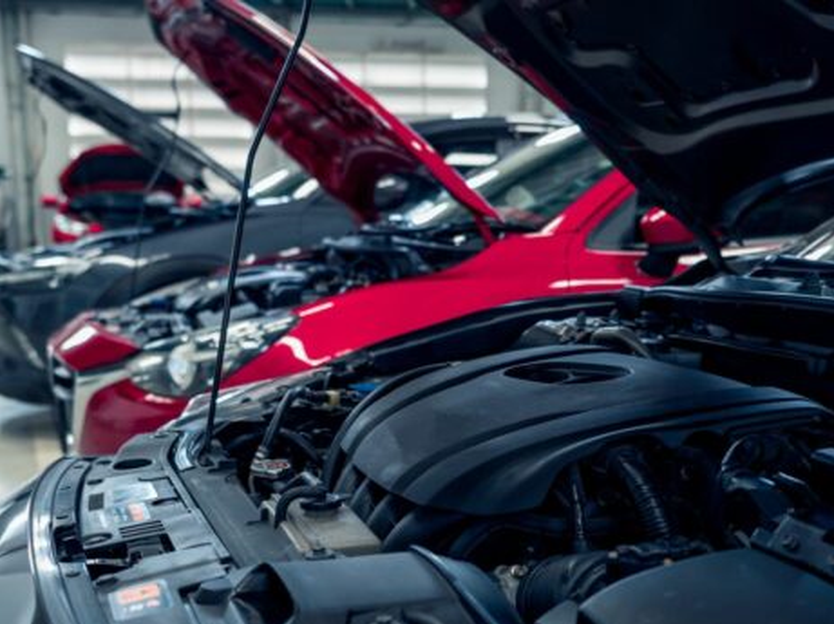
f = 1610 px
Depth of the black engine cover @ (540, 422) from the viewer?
87.5 inches

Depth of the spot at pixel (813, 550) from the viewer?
80.0 inches

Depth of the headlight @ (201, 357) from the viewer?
137.4 inches

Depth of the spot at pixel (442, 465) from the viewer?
86.4 inches

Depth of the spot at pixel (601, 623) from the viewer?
77.1 inches

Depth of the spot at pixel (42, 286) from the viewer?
189.3 inches

